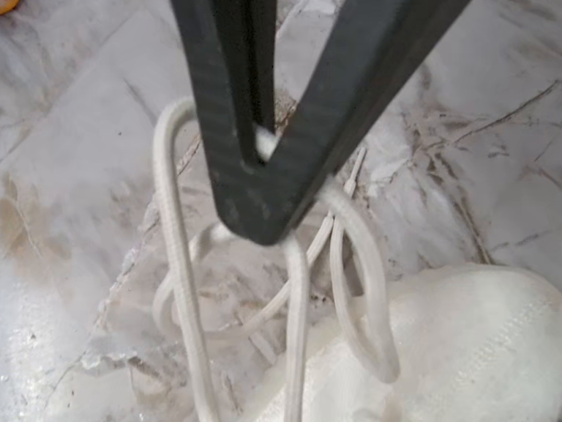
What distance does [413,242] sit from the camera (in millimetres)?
243

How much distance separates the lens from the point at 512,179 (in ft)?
0.85

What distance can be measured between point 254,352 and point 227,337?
0.046 ft

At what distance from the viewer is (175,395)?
8.14 inches

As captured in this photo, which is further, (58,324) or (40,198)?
(40,198)

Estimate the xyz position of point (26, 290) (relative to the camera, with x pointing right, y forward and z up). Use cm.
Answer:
(-12.2, 22.6, -3.6)

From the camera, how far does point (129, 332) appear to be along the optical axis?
0.22 metres

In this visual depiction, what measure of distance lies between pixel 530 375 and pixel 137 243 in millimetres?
178

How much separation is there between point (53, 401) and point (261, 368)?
0.307ft

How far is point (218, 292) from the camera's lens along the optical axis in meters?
0.23

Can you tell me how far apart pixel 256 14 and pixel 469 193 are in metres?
0.18

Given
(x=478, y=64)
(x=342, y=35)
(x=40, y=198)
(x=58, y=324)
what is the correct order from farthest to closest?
1. (x=478, y=64)
2. (x=40, y=198)
3. (x=58, y=324)
4. (x=342, y=35)

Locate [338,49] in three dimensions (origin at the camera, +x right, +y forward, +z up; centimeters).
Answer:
(0.9, 8.5, 2.3)

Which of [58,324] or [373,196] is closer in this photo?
[58,324]

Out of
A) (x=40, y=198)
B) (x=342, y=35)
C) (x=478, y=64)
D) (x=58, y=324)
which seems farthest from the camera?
(x=478, y=64)

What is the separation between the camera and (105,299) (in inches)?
8.88

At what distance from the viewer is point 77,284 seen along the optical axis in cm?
22.8

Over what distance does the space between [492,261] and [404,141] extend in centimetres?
7.3

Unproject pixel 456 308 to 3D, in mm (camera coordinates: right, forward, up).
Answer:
(68, 193, -36)

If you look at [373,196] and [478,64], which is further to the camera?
[478,64]

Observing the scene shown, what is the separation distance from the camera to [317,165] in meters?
0.10

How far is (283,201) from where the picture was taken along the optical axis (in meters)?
0.10

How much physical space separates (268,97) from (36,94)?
0.22m
